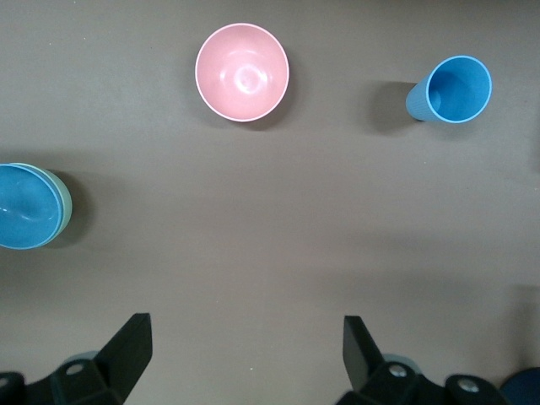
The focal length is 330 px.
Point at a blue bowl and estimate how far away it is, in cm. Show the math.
Position in the image: (30, 204)
Edges: (31, 170), (31, 247)
Size in the image = 247 - 170 = 77 px
True size: about 12.2 cm
Distance from the camera = focal length * true size / size in the image = 330 * 12.2 / 77 = 52.3 cm
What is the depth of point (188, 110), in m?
0.525
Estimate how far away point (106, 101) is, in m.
0.527
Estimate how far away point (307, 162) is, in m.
0.531
